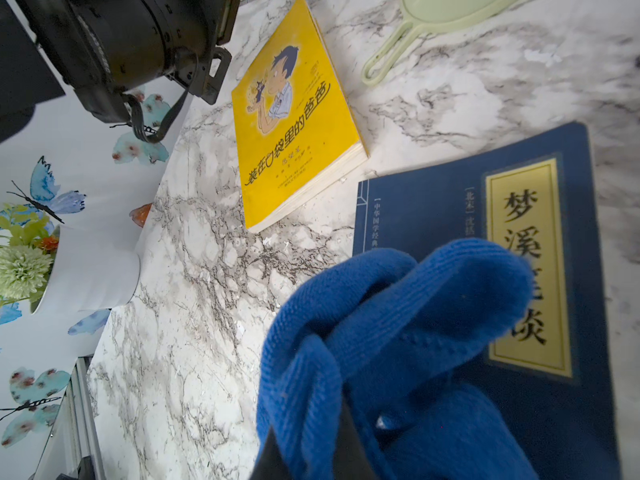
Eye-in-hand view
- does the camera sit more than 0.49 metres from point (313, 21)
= No.
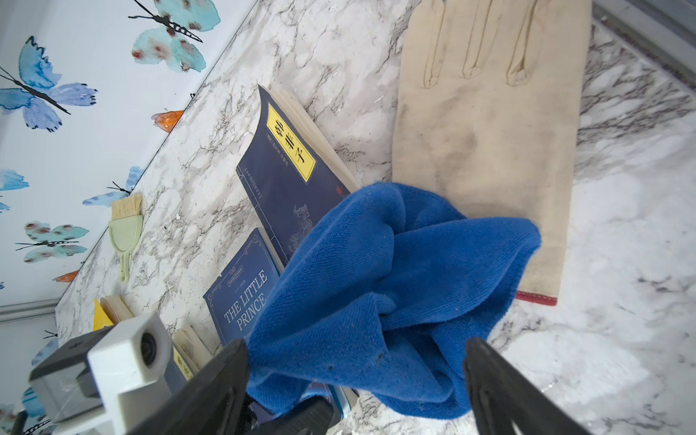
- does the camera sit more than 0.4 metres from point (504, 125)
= No.
